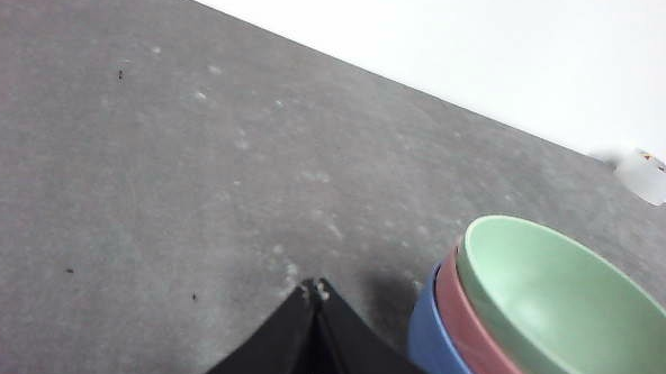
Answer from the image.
EE-frame delta to the blue bowl at (438, 344): 2.8 inches to the right / 4.4 inches down / 5.1 inches forward.
tool-frame planar end effector move to the red bowl at (475, 341): 3.3 inches to the right / 3.8 inches down.
left/right shift for the green bowl at (559, 310): 7.0 inches to the right.
gripper advance needed to reach the red bowl at (475, 341): 4.3 inches.
